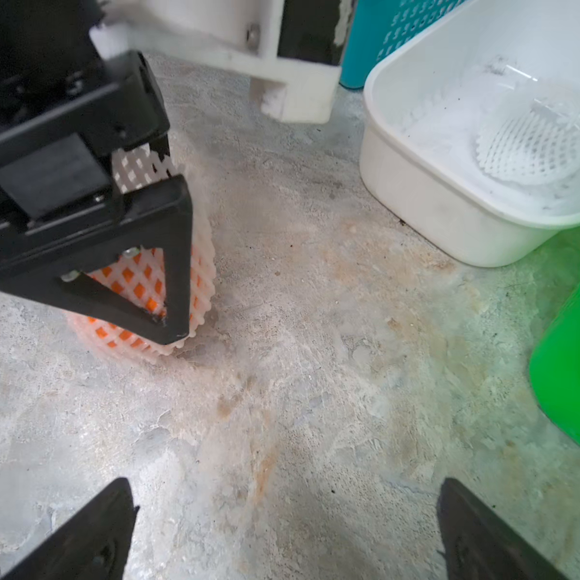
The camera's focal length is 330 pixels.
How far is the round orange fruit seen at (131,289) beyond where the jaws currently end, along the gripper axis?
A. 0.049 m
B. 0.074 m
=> B. 0.074 m
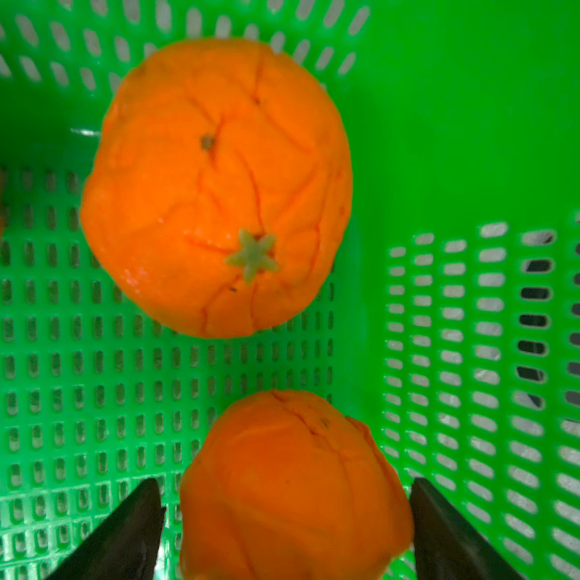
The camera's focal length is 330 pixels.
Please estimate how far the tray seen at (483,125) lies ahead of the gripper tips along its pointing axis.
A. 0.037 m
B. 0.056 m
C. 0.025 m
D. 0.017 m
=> A. 0.037 m
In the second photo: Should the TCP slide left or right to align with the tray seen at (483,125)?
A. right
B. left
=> A. right
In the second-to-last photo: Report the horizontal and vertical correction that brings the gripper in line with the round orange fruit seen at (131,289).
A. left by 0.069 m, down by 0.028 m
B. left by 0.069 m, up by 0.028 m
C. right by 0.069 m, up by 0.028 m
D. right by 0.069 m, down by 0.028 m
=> B. left by 0.069 m, up by 0.028 m
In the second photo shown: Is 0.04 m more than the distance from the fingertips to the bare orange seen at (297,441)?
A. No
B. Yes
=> B. Yes
